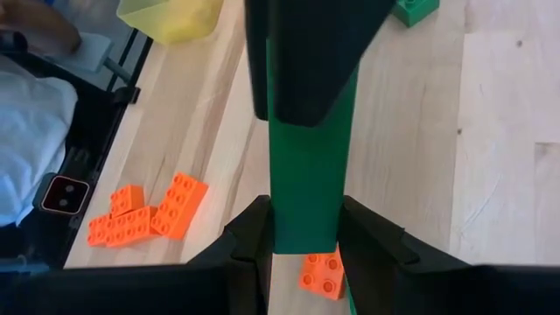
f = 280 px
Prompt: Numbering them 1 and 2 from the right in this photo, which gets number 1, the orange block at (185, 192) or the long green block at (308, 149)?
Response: the long green block

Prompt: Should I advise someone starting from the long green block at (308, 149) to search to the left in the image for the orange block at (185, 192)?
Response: yes

